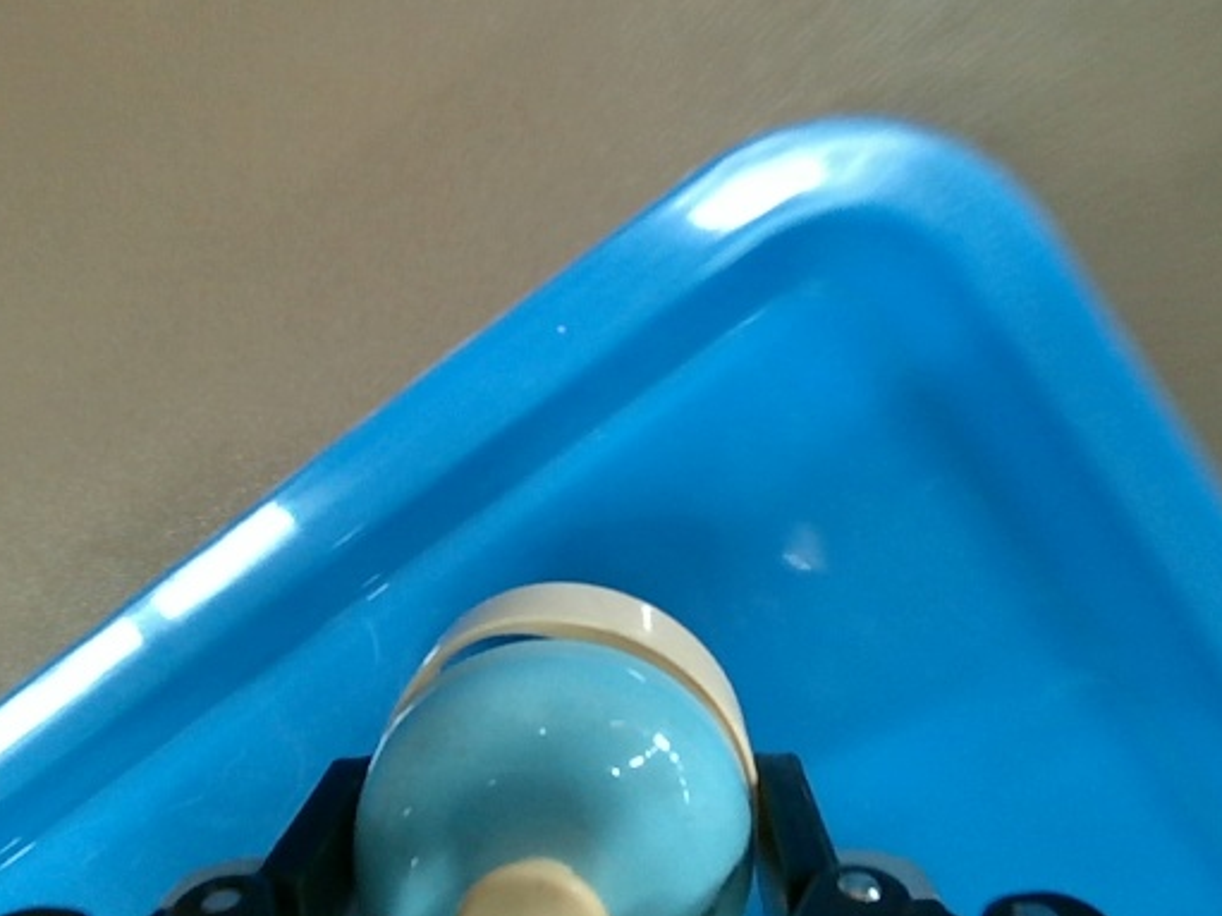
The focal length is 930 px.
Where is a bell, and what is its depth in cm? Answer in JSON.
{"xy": [553, 838], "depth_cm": 11.7}
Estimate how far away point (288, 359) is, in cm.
17.6
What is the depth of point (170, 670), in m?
0.162
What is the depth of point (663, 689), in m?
0.128
